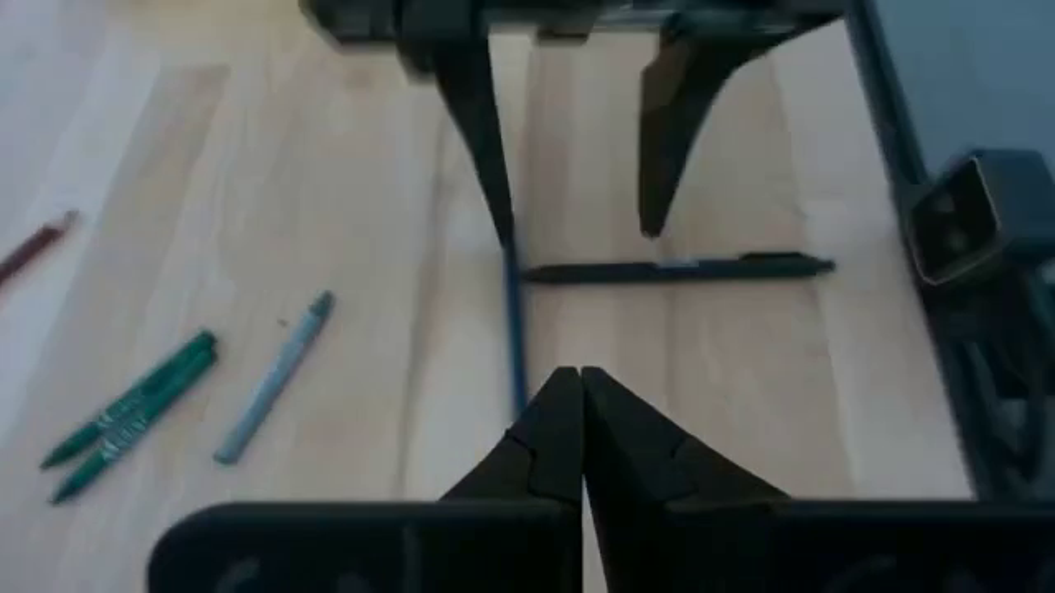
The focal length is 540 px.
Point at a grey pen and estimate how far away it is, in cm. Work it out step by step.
Position in the image: (299, 343)
Opposite edges: (222, 462), (331, 293)
Span in pixels = √((331 − 222)² + (462 − 293)²) = 201 px
Real span ≈ 8.9 cm
Distance = focal length × real span ÷ span in pixels = 540 × 8.9 ÷ 201 = 23.9 cm
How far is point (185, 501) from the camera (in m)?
0.228
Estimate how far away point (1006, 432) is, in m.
0.214
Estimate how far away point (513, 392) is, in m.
0.236
